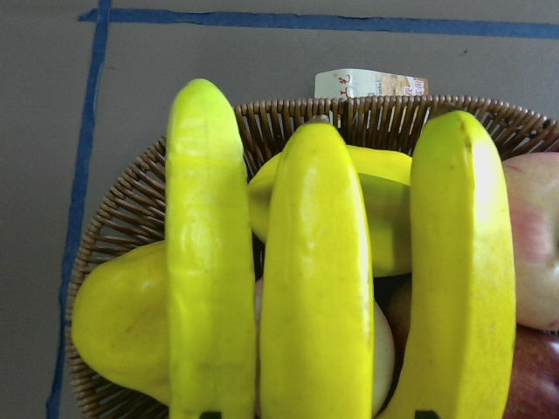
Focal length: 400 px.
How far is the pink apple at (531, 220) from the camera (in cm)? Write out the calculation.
True span: about 7.7 cm
Opposite edges: (531, 154), (531, 326)
Span in pixels = 326 - 154 = 172 px
Depth = focal length * true span / span in pixels = 400 * 7.7 / 172 = 17.9 cm
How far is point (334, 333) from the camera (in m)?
0.131
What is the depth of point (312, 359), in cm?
13.0
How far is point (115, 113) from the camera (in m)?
0.270
